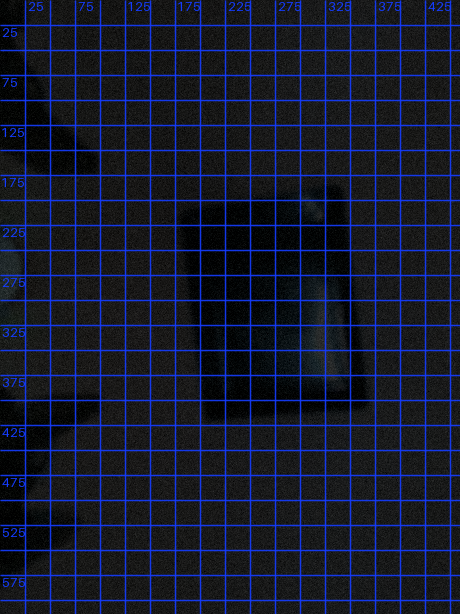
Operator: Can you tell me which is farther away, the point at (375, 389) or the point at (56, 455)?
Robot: Ranking the point at (375, 389) and the point at (56, 455) by depth, the farther comes out as the point at (56, 455).
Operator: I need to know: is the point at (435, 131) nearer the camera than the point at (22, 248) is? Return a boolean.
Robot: true
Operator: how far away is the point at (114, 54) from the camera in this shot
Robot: Seen from the camera, the point at (114, 54) lies at a depth of 69.7 cm.
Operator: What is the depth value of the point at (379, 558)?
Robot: From where the picture was taken, the point at (379, 558) is about 60.9 cm away.
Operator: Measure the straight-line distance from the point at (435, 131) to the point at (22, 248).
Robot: From the point at (435, 131) to the point at (22, 248) it is 77.6 cm.
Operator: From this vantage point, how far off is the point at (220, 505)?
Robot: From the lens, the point at (220, 505) is about 65.7 cm away.
